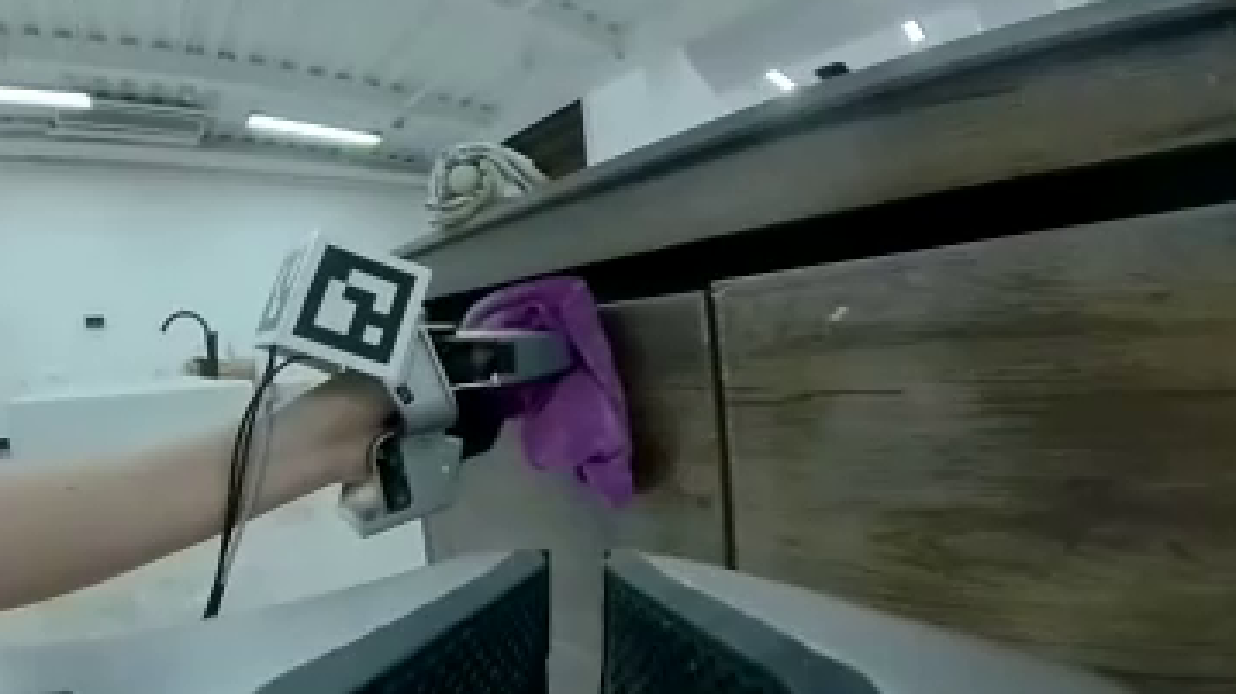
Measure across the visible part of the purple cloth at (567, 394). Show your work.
Real span ≈ 16.5 cm
Opposite edges: (516, 287), (620, 505)
Span in pixels = √((620 − 516)² + (505 − 287)²) = 242 px
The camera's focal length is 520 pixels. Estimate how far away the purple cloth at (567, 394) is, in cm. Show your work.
Depth = focal length × real span / span in pixels = 520 × 16.5 / 242 = 35.5 cm
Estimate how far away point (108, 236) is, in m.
3.704
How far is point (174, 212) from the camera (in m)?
4.106
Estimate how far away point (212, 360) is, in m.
1.936
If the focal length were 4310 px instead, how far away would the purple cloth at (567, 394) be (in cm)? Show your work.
Depth = focal length × real span / span in pixels = 4310 × 16.5 / 242 = 293.9 cm
